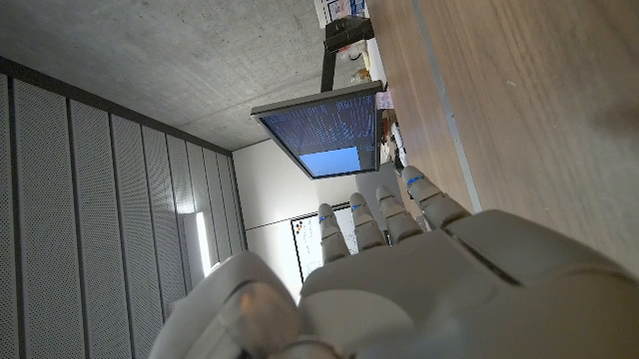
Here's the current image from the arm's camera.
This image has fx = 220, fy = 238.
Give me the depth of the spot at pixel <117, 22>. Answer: The depth is 97.9 centimeters.
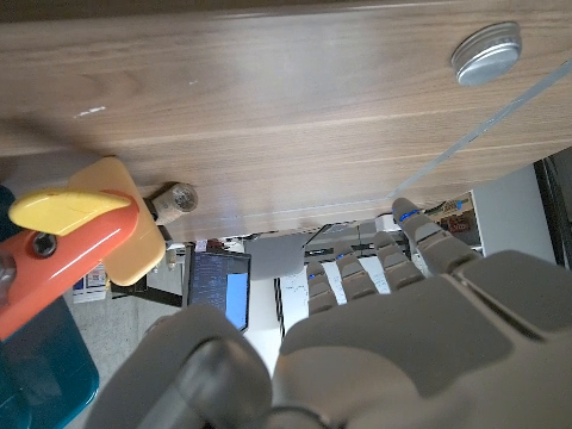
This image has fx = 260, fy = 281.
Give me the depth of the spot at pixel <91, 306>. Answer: The depth is 139.9 centimeters.
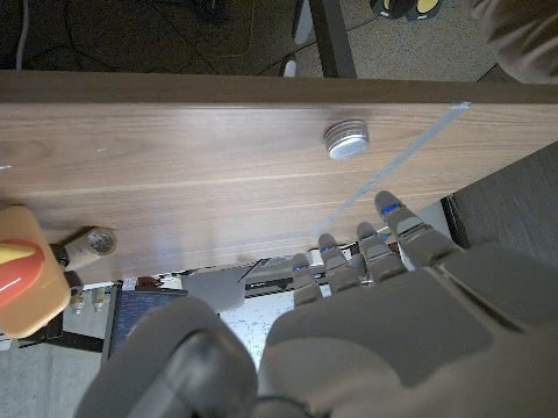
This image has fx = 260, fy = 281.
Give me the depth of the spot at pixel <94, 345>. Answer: The depth is 96.2 centimeters.
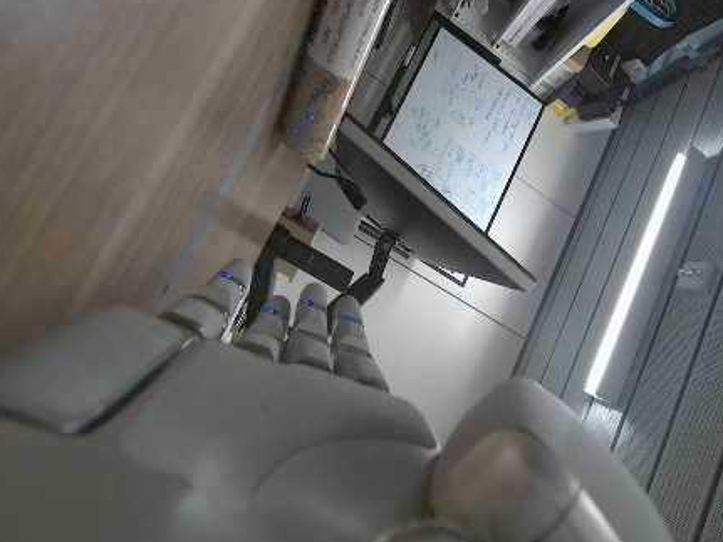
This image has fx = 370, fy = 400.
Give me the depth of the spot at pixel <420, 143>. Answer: The depth is 212.0 centimeters.
